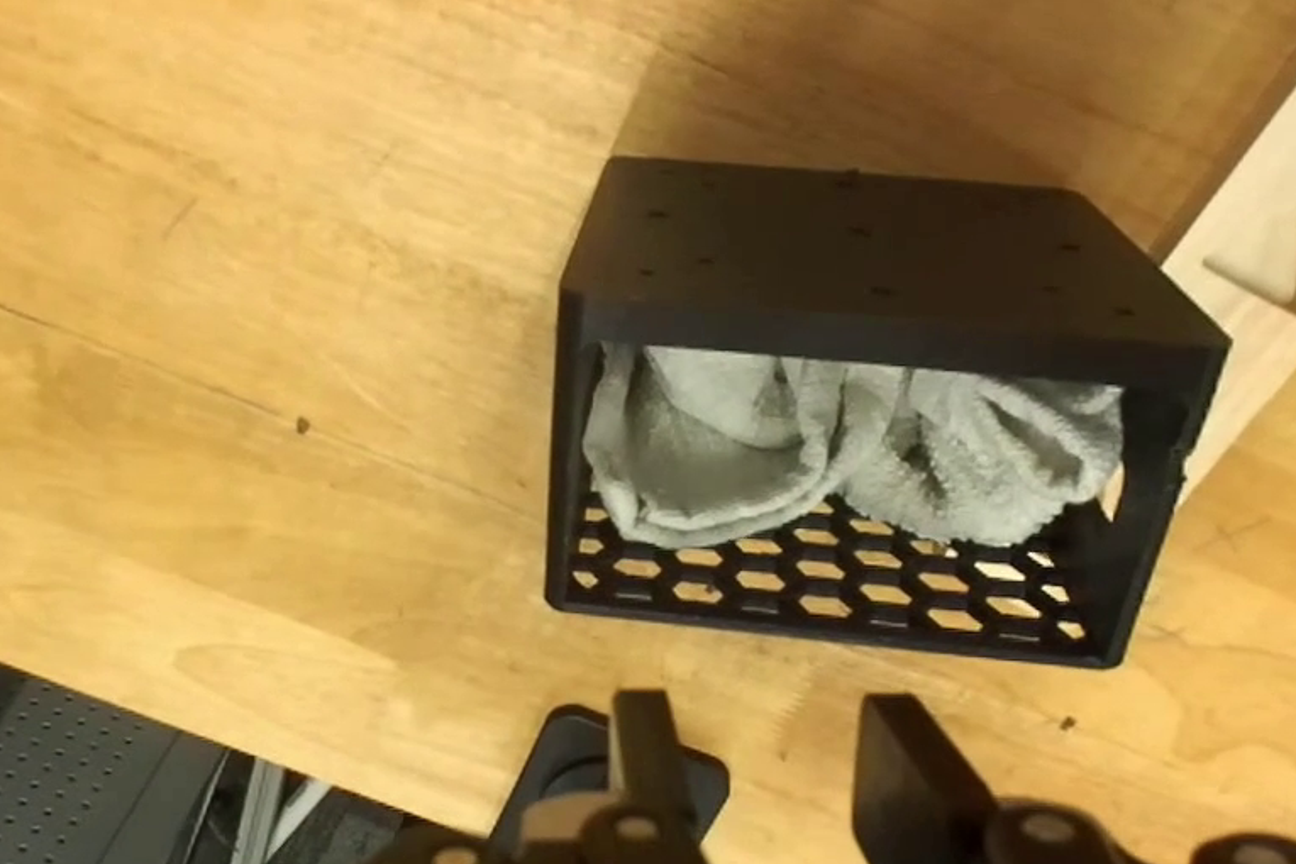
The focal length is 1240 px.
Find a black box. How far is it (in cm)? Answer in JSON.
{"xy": [836, 265], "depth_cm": 27.7}
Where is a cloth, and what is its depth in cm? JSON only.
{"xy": [731, 434], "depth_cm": 30.4}
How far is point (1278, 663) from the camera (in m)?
0.43
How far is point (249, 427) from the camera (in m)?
0.43
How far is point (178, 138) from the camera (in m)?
0.38
